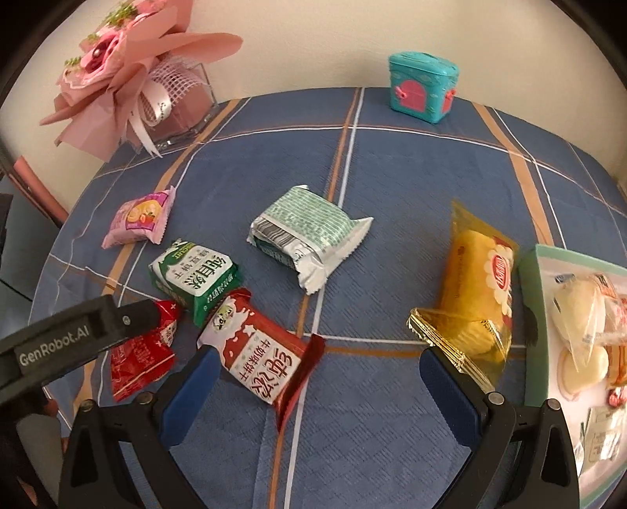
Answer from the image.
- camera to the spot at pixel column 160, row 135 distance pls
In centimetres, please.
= 30
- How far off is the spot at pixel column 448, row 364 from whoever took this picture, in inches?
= 3
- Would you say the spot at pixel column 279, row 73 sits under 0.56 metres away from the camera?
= Yes.
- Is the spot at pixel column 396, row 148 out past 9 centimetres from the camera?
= Yes.
